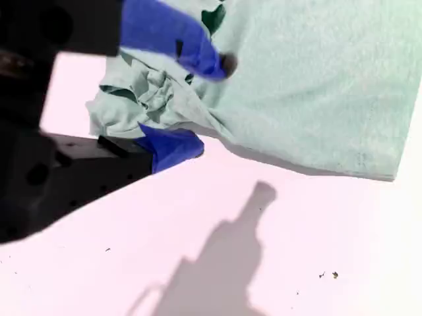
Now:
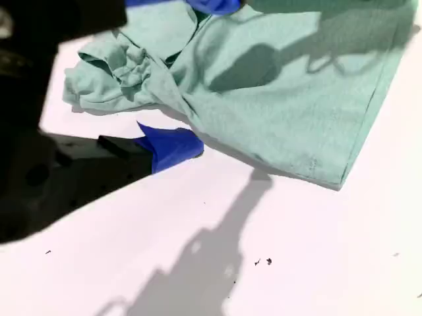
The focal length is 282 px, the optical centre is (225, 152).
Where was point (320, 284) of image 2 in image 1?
[398, 304]
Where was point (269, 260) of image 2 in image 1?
[335, 273]
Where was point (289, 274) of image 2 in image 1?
[361, 290]
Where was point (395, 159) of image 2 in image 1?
out of view
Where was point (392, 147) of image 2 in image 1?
out of view
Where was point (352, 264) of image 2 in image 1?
out of view
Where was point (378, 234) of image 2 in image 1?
out of view
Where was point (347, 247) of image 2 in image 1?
out of view
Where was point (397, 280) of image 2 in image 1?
out of view
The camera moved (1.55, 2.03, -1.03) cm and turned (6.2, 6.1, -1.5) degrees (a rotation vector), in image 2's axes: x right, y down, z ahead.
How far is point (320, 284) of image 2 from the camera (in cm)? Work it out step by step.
Same point in image 1: (398, 304)
Lens distortion: too large to triangulate
Depth by eye ≈ 13.9 cm
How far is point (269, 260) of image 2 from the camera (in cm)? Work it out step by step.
Same point in image 1: (335, 273)
Lens distortion: too large to triangulate
Depth by eye ≈ 15.1 cm
